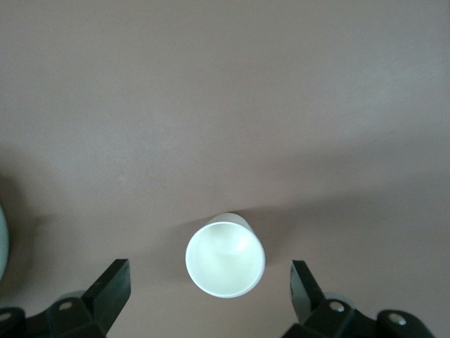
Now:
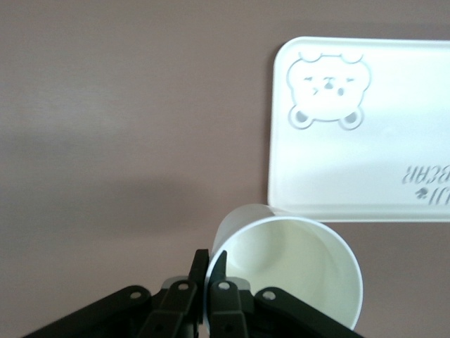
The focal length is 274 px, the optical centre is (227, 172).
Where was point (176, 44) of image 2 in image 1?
out of view
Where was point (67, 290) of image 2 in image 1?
[265, 223]
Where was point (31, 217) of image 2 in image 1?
[225, 146]
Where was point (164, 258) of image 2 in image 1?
[366, 169]
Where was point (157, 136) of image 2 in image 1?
[345, 37]
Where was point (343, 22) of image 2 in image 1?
out of view
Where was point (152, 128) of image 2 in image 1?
[339, 30]
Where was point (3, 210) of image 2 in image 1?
[197, 143]
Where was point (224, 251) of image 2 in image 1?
moved
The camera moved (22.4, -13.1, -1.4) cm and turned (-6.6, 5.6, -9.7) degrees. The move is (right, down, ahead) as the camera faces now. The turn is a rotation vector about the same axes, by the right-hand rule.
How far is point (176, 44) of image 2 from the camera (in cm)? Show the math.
Match in image 1: out of view, so can't triangulate
Depth by eye: about 31.4 cm
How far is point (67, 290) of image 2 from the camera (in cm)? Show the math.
Match in image 1: (265, 223)
Lens distortion: small
Corrected for the turn = (265, 223) rotated by (6.6, -5.6, 9.7) degrees = (231, 194)
Parallax in x = 231 - 67 = 164 px
Pixels from centre = 231 - 227 = 4 px
Depth = (focal length * move right - pixels from centre * move ahead) / parallax = (274 * 22.4 - 4 * (-1.4)) / 164 = (6137.6 - (-5.6)) / 164 = 6143.2 / 164 = 37.5 cm
